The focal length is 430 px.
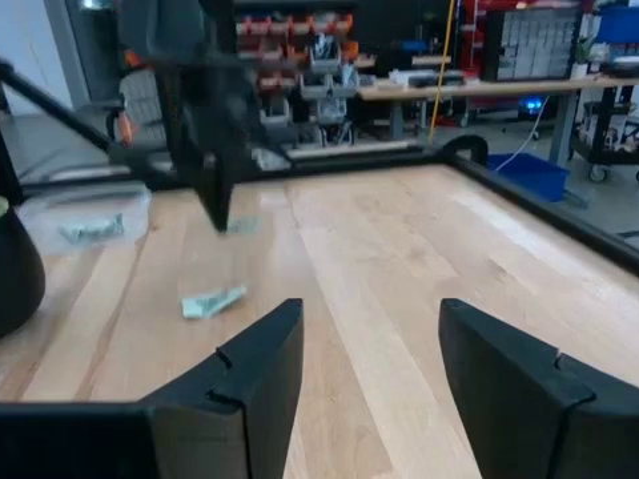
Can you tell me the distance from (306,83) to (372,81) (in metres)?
0.501

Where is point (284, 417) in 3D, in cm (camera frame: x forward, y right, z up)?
(8.3, -0.7, -3.4)

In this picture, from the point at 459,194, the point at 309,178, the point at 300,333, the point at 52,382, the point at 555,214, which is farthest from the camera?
the point at 309,178

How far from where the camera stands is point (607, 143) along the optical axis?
3040mm

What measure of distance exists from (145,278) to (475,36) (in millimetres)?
3435

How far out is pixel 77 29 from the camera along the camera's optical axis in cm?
474.5

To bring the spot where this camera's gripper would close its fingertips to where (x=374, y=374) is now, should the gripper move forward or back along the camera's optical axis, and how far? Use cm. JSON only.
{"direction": "forward", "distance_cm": 20.3}

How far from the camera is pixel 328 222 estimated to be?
1.834 ft

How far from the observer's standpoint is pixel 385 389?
300 millimetres

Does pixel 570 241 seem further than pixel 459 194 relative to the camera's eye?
No

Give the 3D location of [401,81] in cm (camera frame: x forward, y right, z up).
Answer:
(252.1, 48.2, 92.6)

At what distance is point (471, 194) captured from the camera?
630mm

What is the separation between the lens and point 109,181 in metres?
0.712

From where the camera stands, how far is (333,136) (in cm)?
239.4

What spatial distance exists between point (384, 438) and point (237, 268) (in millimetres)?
255

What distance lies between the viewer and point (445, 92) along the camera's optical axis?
2317 mm

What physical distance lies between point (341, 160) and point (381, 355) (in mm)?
489

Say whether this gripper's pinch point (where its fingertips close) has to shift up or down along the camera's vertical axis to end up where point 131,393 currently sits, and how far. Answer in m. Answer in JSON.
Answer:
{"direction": "down", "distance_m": 0.091}

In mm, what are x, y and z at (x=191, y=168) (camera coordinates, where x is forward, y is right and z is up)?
(405, -120, 66)

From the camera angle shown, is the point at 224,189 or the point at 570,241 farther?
the point at 570,241

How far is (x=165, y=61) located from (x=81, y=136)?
42.2cm

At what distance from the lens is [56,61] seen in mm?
4703

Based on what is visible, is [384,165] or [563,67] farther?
[563,67]

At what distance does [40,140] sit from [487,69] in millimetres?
3959

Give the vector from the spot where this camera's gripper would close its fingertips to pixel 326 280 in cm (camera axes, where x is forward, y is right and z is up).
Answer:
(32.5, -0.5, -2.2)

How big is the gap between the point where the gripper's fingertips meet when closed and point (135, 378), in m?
0.272

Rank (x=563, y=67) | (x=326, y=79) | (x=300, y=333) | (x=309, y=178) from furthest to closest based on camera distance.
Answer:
(x=563, y=67), (x=326, y=79), (x=309, y=178), (x=300, y=333)
